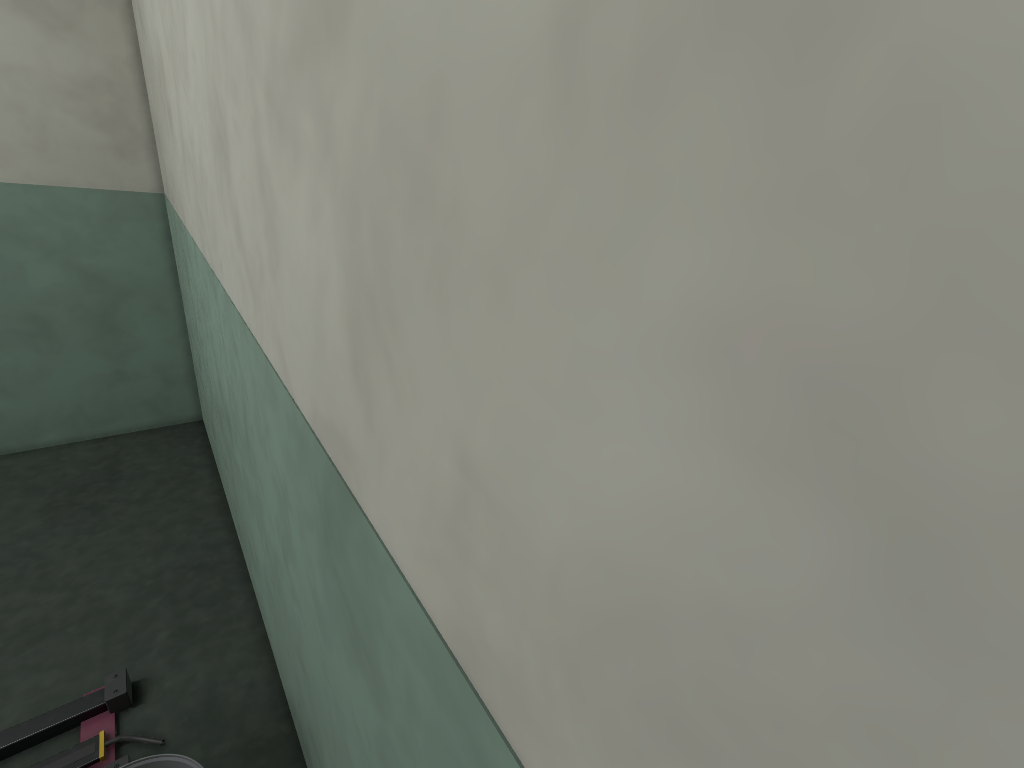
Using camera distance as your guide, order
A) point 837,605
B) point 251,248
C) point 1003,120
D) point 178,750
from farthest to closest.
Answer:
point 178,750
point 251,248
point 837,605
point 1003,120

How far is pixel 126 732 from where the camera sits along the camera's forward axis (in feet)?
3.429

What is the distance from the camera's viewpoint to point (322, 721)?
0.744 meters

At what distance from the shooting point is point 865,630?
0.335 ft

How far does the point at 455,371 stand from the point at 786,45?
16.9cm

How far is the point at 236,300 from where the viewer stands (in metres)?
0.755

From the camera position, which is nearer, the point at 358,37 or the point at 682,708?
the point at 682,708

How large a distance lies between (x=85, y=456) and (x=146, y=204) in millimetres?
1028

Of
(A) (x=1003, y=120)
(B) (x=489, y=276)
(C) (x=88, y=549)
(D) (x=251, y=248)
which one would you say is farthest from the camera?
(C) (x=88, y=549)

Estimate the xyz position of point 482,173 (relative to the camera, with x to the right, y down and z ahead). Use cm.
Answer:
(-1.2, -8.5, 18.4)

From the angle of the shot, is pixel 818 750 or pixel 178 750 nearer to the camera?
pixel 818 750

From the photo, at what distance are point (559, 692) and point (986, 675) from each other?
6.10 inches

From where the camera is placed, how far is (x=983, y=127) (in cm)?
7.6

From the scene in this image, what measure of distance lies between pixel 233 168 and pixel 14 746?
1.314 metres

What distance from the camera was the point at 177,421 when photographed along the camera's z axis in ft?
6.912

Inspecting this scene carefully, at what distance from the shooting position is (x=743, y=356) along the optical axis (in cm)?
11.4

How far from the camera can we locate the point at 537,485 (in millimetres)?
189

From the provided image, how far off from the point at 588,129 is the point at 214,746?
57.42 inches

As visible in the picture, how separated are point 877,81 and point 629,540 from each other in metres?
0.132

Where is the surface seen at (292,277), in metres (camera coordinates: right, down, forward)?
(-0.214, -0.104, 0.446)

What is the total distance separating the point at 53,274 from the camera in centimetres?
165.5

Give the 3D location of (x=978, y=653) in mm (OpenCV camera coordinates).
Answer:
(89, 51, 87)

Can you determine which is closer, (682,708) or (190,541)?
(682,708)
